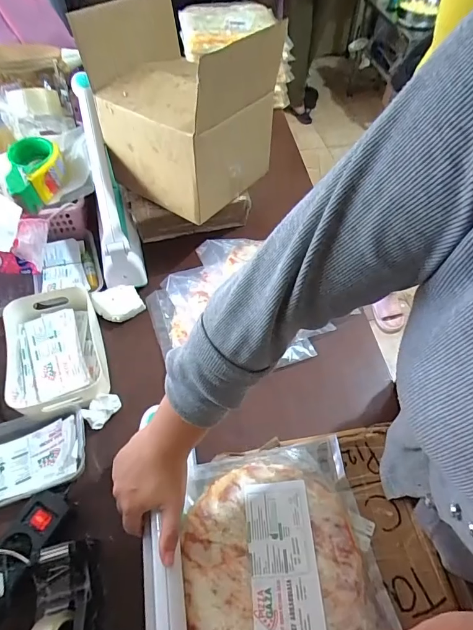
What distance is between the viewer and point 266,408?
652 mm

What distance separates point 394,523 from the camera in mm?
450

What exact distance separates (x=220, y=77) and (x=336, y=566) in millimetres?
647

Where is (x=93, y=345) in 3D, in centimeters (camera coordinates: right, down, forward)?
(-24.6, 5.3, 69.0)

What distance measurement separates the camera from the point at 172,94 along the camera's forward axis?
676 mm

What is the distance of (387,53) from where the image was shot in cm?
210.8

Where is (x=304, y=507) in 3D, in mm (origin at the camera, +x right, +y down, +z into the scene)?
(79, 221, 450)

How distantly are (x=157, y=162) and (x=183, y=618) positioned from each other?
25.74 inches

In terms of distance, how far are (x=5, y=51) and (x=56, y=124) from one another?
0.667ft

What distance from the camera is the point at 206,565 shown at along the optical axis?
16.74 inches

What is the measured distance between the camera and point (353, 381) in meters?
0.646

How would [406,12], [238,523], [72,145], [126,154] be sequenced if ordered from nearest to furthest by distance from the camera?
[238,523], [126,154], [72,145], [406,12]

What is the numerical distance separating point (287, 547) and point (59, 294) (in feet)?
1.771

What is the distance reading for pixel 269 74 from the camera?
2.118 ft

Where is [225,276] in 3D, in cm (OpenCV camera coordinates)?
(-2.0, -7.0, 72.0)

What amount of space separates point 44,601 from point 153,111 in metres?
0.695

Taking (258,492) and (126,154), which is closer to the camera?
(258,492)

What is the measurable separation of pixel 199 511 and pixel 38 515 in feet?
0.737

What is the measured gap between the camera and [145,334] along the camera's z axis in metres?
0.744

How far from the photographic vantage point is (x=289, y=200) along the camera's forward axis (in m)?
0.869

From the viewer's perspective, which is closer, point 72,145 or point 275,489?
point 275,489

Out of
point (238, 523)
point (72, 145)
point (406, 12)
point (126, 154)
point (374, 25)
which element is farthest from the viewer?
point (374, 25)

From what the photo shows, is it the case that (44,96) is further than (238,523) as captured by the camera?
Yes
